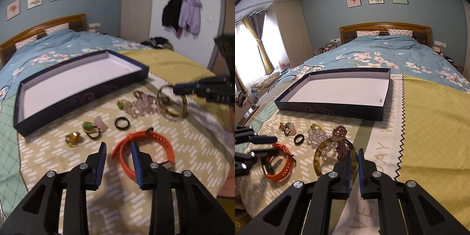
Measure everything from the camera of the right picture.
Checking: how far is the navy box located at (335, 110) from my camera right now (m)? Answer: That's 0.208 m.
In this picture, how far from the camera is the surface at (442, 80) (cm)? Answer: About 44.7 cm.
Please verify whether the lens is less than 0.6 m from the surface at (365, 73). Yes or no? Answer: yes
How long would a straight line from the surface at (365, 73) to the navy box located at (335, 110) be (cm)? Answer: They're about 18.0 cm apart.
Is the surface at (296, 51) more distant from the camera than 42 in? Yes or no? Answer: yes
